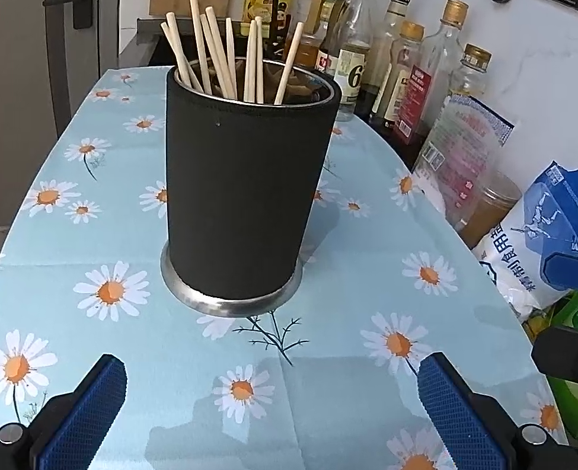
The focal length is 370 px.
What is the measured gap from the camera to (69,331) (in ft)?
0.754

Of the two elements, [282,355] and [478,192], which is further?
[478,192]

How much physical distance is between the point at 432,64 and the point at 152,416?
501 millimetres

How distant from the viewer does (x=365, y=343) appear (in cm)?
27.4

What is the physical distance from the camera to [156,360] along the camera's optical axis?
23.1cm

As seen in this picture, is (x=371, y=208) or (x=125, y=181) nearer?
(x=125, y=181)

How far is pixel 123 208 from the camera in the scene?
0.342m

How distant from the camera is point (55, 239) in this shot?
293 millimetres

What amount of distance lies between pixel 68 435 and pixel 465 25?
1.922ft

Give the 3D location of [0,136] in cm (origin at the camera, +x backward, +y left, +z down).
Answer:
(-110.0, 115.5, -42.3)

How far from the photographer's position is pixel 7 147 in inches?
45.07

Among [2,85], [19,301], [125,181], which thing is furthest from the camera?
[2,85]

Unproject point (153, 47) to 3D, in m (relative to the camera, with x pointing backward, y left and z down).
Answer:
(-0.849, 0.359, -0.513)

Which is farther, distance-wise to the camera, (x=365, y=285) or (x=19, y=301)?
(x=365, y=285)

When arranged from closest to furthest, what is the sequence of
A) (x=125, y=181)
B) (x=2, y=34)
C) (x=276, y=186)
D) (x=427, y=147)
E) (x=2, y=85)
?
(x=276, y=186) → (x=125, y=181) → (x=427, y=147) → (x=2, y=34) → (x=2, y=85)

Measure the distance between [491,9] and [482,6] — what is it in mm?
18

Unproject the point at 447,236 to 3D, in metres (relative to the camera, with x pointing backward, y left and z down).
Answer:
(-0.364, -0.168, 0.000)

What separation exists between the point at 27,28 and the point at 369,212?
4.283 ft

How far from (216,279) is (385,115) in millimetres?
427

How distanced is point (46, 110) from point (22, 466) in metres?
1.469

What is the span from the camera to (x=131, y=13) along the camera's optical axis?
0.978 meters

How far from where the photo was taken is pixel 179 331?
0.253m

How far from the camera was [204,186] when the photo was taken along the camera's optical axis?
0.209 meters
